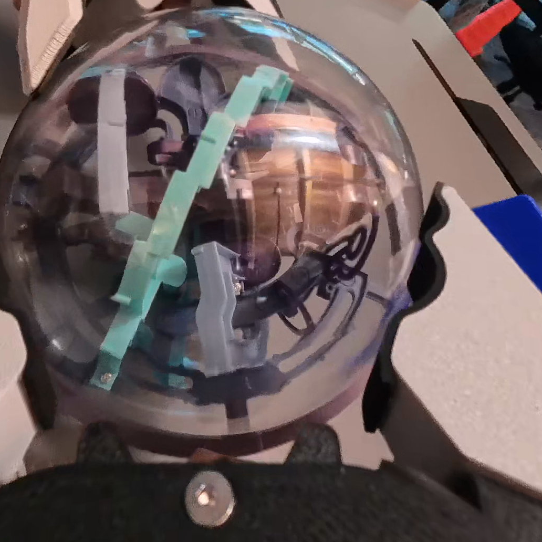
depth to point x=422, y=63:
61.6 centimetres
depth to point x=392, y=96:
51.2 centimetres
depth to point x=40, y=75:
10.7 centimetres
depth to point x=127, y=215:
10.6 centimetres
